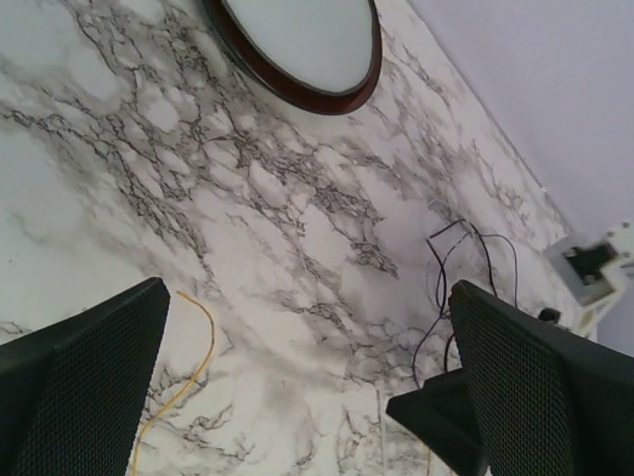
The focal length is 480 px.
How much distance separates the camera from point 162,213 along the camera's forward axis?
0.284 m

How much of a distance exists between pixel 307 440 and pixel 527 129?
1.923 feet

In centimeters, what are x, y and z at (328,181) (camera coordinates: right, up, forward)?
(0.9, 4.7, 39.6)

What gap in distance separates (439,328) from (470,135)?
0.266 metres

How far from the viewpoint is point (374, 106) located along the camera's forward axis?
1.518 feet

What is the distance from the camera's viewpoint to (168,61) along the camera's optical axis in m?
0.304

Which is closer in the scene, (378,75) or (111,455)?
(111,455)

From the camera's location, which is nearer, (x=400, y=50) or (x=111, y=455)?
(x=111, y=455)

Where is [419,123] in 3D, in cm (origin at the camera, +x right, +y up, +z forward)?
(11.2, 12.6, 51.9)

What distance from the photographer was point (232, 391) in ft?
0.978

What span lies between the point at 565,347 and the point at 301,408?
0.270 meters

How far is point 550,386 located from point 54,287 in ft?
0.751

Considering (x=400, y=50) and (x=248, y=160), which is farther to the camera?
(x=400, y=50)

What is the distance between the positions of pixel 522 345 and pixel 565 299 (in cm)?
74.3

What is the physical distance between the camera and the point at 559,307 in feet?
2.371

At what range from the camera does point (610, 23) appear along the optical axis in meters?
0.553

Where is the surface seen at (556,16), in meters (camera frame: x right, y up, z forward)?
(0.287, 0.266, 0.561)

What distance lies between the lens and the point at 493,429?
116 millimetres

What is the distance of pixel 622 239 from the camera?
272 mm

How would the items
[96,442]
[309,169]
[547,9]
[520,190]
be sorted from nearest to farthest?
[96,442] → [309,169] → [547,9] → [520,190]

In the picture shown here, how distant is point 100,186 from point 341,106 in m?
0.201

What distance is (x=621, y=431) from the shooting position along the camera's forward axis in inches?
2.69

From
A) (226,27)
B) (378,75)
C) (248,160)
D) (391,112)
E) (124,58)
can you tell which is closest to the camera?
(124,58)
